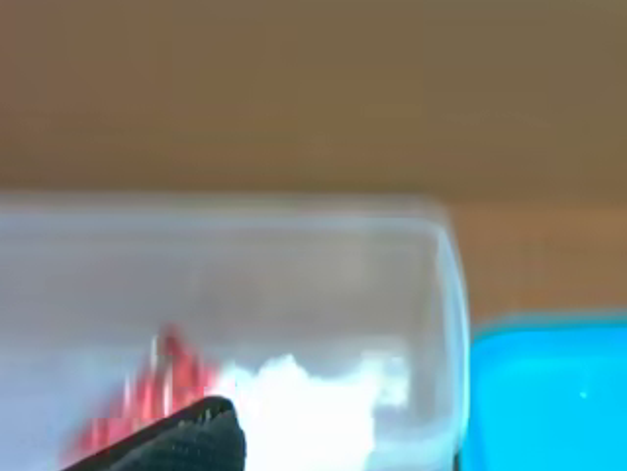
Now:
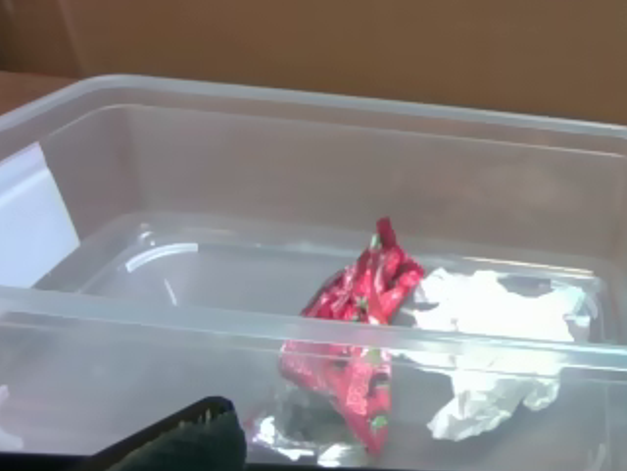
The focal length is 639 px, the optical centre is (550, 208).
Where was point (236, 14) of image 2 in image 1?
[4, 112]
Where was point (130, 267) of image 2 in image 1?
out of view
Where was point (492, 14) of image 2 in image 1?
[297, 98]
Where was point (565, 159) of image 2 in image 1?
[355, 248]
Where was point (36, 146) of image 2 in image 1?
out of view
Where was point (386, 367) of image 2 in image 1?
out of view
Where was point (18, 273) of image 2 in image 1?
out of view
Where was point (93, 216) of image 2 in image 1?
out of view
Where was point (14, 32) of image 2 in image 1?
out of view
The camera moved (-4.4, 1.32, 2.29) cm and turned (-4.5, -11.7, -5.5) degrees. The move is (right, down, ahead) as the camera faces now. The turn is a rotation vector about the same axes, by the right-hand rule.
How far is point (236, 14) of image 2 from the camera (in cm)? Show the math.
Same point in image 1: (4, 112)
Lens distortion: too large to triangulate
Depth ≈ 57.2 cm
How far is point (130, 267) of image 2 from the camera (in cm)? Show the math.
Same point in image 1: out of view, so can't triangulate
Depth ≈ 36.1 cm
